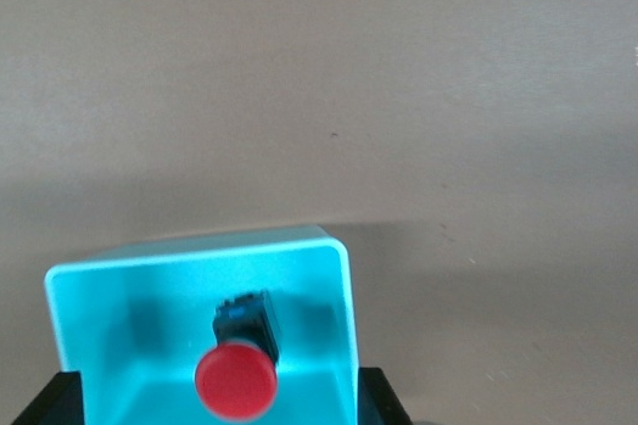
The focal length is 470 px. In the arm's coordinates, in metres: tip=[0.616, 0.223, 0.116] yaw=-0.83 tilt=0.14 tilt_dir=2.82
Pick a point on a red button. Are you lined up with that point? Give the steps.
Red button: at (236, 380)
Going straight down, the gripper lands at: (259, 273)
Offset right in the picture ≈ -0.003 m
Offset up in the picture ≈ -0.027 m
Picture right, in the arm's axes = (cos(yaw), sin(yaw)) = (cos(-0.83), sin(-0.83)) = (0.675, -0.738)
Picture up, in the arm's axes = (-sin(yaw), cos(yaw)) = (0.738, 0.675)
Move = offset right × picture right + offset up × picture up = -0.003 × (0.675, -0.738) + (-0.027) × (0.738, 0.675) = (-0.022, -0.016) m
New position = tip + move = (0.616, 0.223) + (-0.022, -0.016) = (0.594, 0.207) m
Distance to move = √((-0.022)² + (-0.016)²) = 0.027 m
Lined up (within 0.02 m)? 0.027 ≥ 0.02, so no
